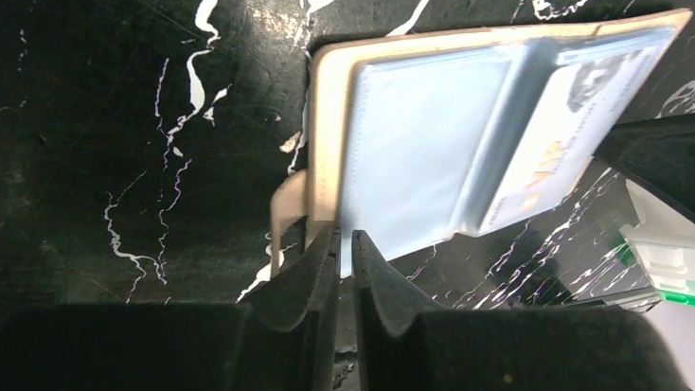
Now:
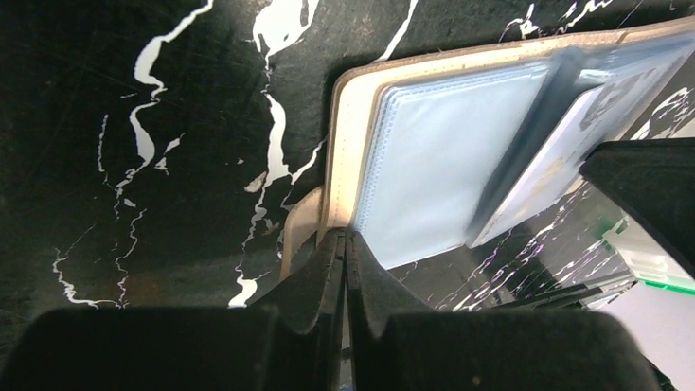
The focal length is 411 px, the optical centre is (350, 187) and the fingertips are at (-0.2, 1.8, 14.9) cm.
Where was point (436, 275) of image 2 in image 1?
[449, 273]
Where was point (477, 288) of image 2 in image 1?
[494, 288]
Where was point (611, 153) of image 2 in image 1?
[619, 131]
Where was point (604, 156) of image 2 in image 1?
[613, 135]
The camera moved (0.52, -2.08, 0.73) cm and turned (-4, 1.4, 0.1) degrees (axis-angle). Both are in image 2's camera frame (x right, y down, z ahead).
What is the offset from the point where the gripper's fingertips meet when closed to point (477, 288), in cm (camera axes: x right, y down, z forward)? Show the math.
Match in image 1: (494, 288)
Lens distortion: small
With the camera's turn undone = (494, 288) rotated by (4, -1.4, -0.1) degrees = (481, 257)
Disparity in y = 257 - 288 = -31 px
Pixels from centre = 257 - 187 = 70 px
Depth = (focal length * move down - pixels from centre * move ahead) / disparity = (411 * (-2.08) - 70 * 0.73) / (-31) = (-854.88 - 51.1) / (-31) = -905.98 / (-31) = 29.2 cm
Right of the camera = (x - centre x) * depth / focal length = (477 - 350) * 29.2 / 411 = 9.0 cm
Down from the camera = (y - centre y) * depth / focal length = (288 - 187) * 29.2 / 411 = 7.2 cm
From the fingertips = (right, down, depth) - fingertips = (9.0, 7.2, 29.2) - (-0.2, 1.8, 14.9) = (9.2, 5.4, 14.3) cm
Between the fingers? no
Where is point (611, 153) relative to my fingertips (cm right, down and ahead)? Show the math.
Match in image 1: (619, 131)
Lens distortion: small
With the camera's turn undone = (619, 131) rotated by (4, -1.4, -0.1) degrees = (608, 102)
Disparity in y = 102 - 153 = -51 px
Pixels from centre = 102 - 187 = -85 px
Depth = (focal length * move down - pixels from centre * move ahead) / disparity = (411 * (-2.08) - (-85) * 0.73) / (-51) = (-854.88 - (-62.05)) / (-51) = -792.83 / (-51) = 15.5 cm
Right of the camera: about 10.0 cm
Down from the camera: about -1.3 cm
From the fingertips = (right, down, depth) - fingertips = (10.0, -1.3, 15.5) - (-0.2, 1.8, 14.9) = (10.2, -3.1, 0.6) cm
Between the fingers? no
